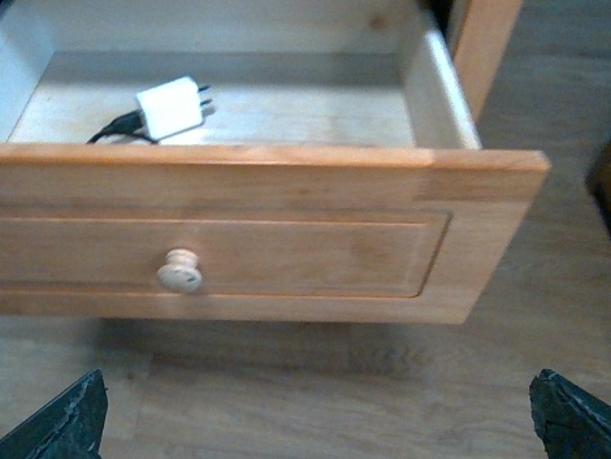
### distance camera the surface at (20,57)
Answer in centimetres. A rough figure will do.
43

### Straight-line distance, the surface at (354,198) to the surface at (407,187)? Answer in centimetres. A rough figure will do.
3

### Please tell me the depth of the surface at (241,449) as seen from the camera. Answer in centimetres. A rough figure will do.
55

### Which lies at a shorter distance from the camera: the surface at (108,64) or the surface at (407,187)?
surface at (407,187)

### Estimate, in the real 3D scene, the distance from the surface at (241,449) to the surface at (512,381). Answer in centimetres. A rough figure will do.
33

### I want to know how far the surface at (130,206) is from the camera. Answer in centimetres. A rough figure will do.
27

